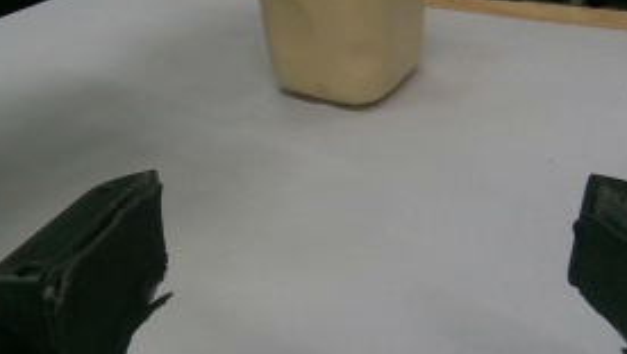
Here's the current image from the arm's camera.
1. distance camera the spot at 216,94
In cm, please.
Approx. 34.0 centimeters.
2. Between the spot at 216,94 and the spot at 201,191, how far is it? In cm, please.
Approx. 10.7 centimeters.
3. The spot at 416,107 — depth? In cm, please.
Approx. 29.9 centimeters.
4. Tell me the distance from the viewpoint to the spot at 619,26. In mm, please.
Approx. 406 millimeters.
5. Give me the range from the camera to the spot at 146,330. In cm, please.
Approx. 18.9 centimeters.
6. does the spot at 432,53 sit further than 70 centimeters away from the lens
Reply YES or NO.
NO.
